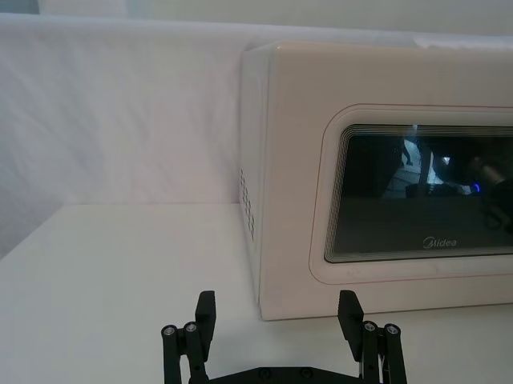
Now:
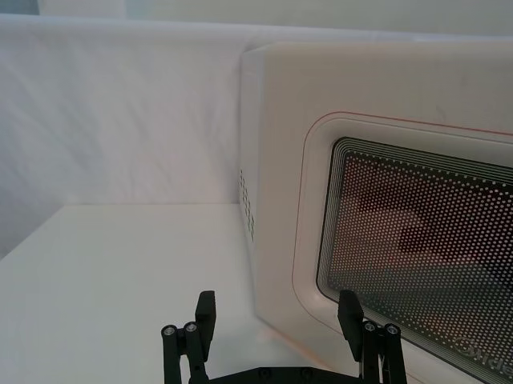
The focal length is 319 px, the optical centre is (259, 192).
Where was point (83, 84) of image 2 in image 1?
[83, 83]
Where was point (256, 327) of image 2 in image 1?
[257, 327]
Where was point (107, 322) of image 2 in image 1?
[107, 322]
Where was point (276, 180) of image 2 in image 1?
[277, 179]
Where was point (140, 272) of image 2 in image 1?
[141, 271]
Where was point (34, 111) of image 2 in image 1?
[33, 110]
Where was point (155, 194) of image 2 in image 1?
[155, 193]
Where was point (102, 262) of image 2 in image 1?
[102, 261]
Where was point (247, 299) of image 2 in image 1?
[248, 299]
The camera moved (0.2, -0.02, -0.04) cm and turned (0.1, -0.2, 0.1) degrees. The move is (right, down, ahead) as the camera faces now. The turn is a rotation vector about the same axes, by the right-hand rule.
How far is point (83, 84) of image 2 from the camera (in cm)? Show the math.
Match in image 1: (83, 83)
Lens distortion: small
Corrected for the turn = (83, 83) rotated by (-0.1, 0.2, -0.1) degrees = (84, 84)
Disparity in x = 84 − 83 = 1 px, too small to triangulate
Depth by eye ≈ 47.9 cm
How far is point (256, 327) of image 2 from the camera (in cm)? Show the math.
Match in image 1: (257, 327)
Lens distortion: small
Corrected for the turn = (257, 327) rotated by (-0.1, 0.2, -0.1) degrees = (258, 328)
Disparity in x = 258 − 256 = 2 px, too small to triangulate
Depth by eye ≈ 30.5 cm
